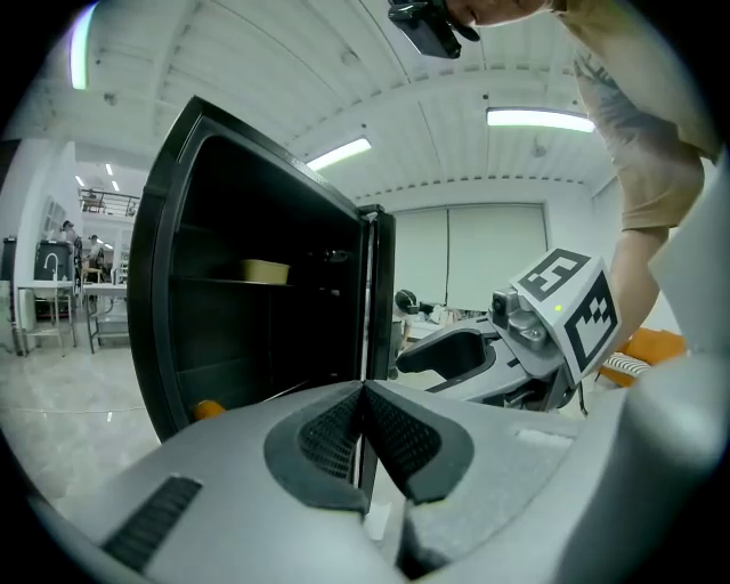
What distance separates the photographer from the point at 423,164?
90.94 inches

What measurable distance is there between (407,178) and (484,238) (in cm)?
175.2

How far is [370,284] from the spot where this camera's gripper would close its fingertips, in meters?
0.285

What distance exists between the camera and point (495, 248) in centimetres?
259.0

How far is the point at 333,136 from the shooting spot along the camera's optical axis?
1789 mm

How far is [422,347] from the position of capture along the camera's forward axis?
7.76 inches

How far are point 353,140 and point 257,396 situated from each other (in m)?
2.389

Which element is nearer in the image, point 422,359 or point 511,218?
point 422,359

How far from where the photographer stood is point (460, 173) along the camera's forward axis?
2378 millimetres

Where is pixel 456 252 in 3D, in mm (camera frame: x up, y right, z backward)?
(750, 1677, -2927)

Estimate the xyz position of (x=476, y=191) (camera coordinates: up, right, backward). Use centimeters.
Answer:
(182.0, 196.0, -249.9)

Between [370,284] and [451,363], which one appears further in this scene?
[370,284]

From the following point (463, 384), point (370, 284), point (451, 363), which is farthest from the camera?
point (370, 284)

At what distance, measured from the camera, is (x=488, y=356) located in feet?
0.404

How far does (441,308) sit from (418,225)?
1.694m

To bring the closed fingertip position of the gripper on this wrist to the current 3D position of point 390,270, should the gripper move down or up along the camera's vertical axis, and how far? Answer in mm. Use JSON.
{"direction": "up", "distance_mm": 104}

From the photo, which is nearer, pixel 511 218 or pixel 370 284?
pixel 370 284

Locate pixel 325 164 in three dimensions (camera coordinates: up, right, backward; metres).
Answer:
(1.751, -0.544, -2.003)

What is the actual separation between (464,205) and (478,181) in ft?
1.664

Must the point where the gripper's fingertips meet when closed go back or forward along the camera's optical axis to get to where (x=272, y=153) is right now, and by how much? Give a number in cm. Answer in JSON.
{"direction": "forward", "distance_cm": 6.2}

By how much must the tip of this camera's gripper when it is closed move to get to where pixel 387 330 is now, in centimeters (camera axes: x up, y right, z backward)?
(-3.2, 4.1, -28.0)

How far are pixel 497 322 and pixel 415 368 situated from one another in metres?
0.108

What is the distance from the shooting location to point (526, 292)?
120 millimetres

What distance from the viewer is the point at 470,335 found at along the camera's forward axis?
17.3 centimetres

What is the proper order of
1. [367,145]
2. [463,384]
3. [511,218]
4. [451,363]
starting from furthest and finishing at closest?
[511,218], [367,145], [451,363], [463,384]

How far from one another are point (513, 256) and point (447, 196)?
1590mm

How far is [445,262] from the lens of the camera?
9.936 feet
